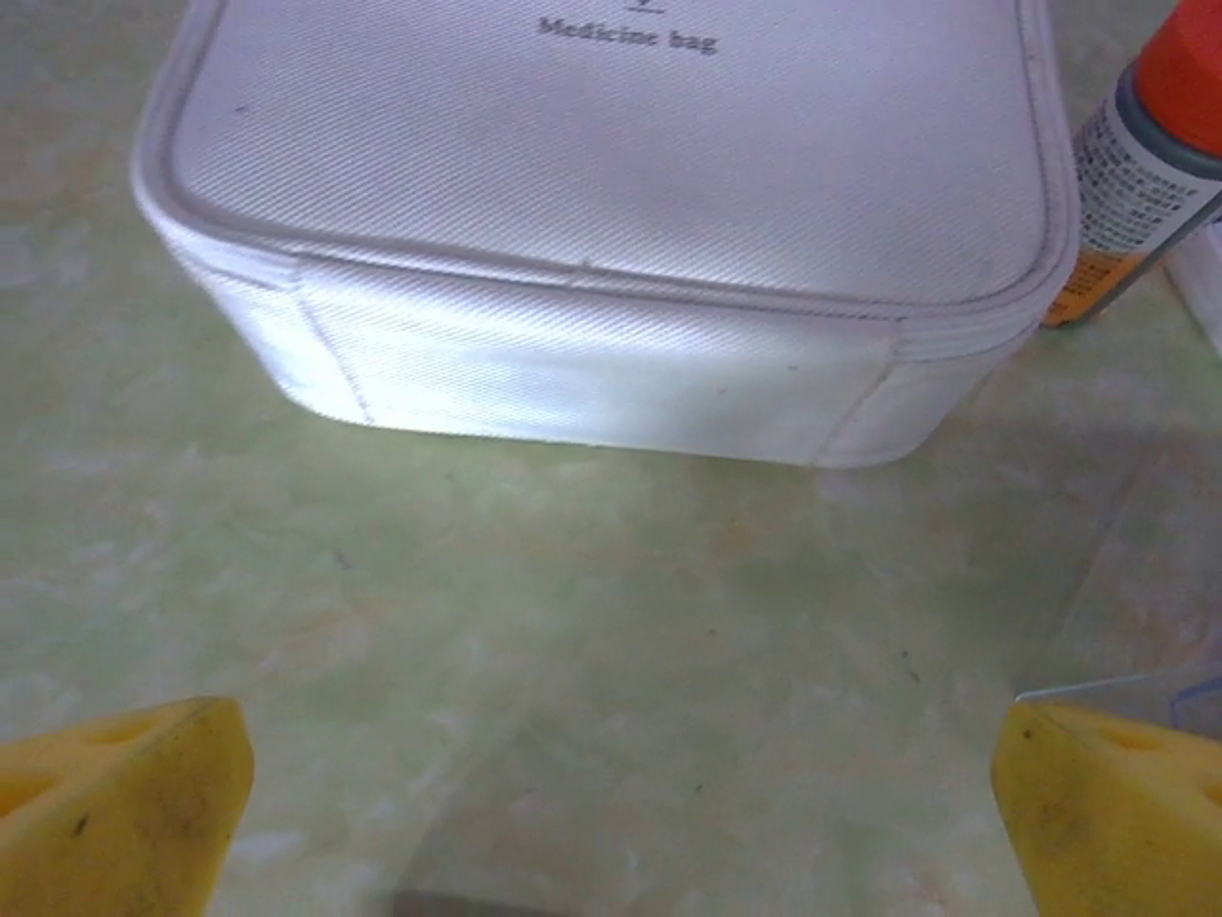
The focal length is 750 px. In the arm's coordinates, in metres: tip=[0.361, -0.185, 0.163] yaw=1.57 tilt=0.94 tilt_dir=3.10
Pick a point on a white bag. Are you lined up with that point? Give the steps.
White bag: pixel (611, 230)
Where the gripper would land if lowered vertically: (589, 753)
Offset right in the picture ~ -0.001 m
Offset up in the picture ~ 0.122 m
Picture right, in the arm's axes = (cos(yaw), sin(yaw)) = (cos(1.57), sin(1.57)) = (0.001, 1.000)
Picture up, in the arm's axes = (-sin(yaw), cos(yaw)) = (-1.000, 0.001)
Move = offset right * picture right + offset up * picture up = -0.001 * (0.001, 1.000) + 0.122 * (-1.000, 0.001) = (-0.122, -0.001) m
Target = tip + move = (0.361, -0.185) + (-0.122, -0.001) = (0.239, -0.186) m
Distance to move = sqrt((-0.122)**2 + (-0.001)**2) = 0.122 m
Lined up (within 0.02 m)? 0.122 >= 0.02, so no
